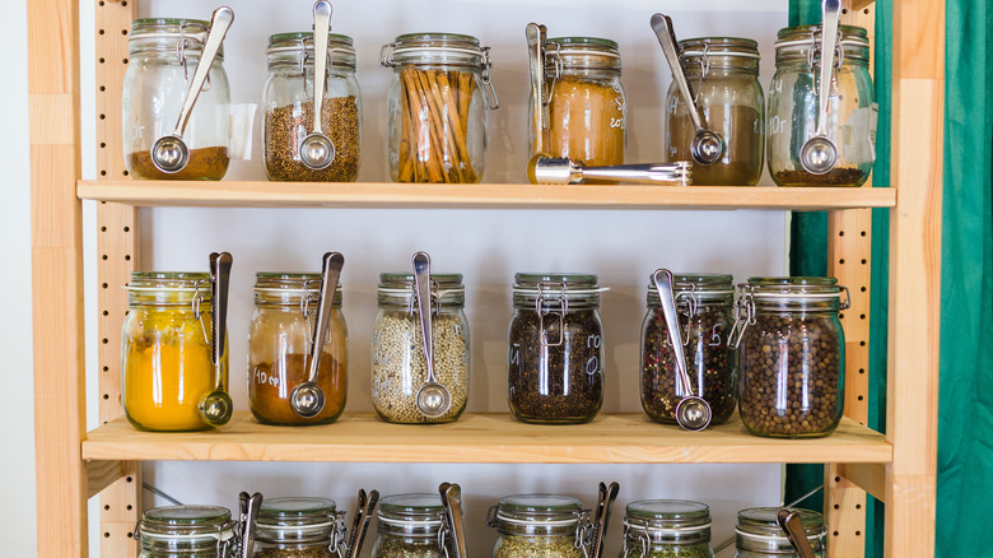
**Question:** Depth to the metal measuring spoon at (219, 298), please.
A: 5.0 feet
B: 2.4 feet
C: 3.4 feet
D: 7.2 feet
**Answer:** A

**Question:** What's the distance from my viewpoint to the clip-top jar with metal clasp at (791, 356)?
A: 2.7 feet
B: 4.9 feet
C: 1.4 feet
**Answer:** B

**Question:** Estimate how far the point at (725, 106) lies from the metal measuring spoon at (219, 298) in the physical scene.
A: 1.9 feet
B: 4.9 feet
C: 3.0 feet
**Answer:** A

